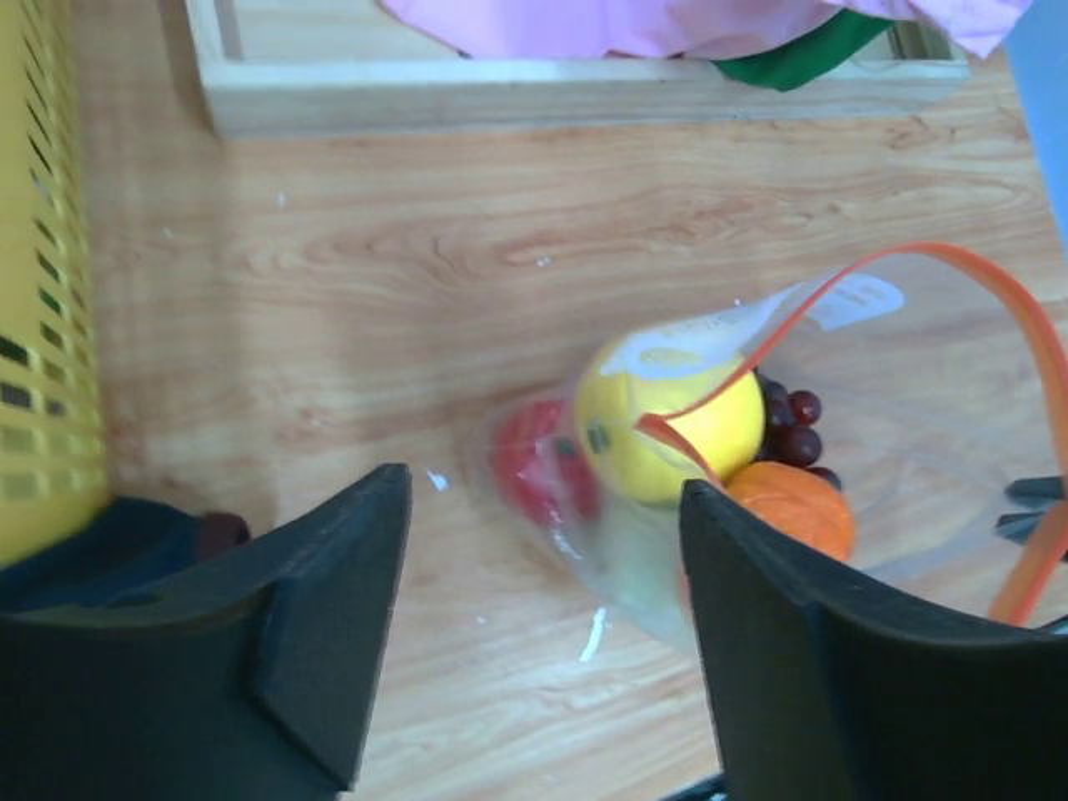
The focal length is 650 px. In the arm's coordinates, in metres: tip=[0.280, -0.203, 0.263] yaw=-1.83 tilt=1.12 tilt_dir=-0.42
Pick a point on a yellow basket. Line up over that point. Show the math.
Yellow basket: pixel (54, 479)
Where the gripper would land: (411, 523)
Error right in the image ≈ -0.147 m
Error up in the image ≈ 0.008 m
Image right, in the arm's axes = (cos(yaw), sin(yaw)) = (cos(-1.83), sin(-1.83)) = (-0.256, -0.967)
Image up, in the arm's axes = (-sin(yaw), cos(yaw)) = (0.967, -0.256)
Move = error right × image right + error up × image up = -0.147 × (-0.256, -0.967) + 0.008 × (0.967, -0.256) = (0.045, 0.140) m
Goal = tip + move = (0.280, -0.203) + (0.045, 0.140) = (0.325, -0.063) m
Distance to move = √(0.045² + 0.140²) = 0.147 m
Lined up to begin with (within 0.02 m)? 0.147 ≥ 0.02, so no
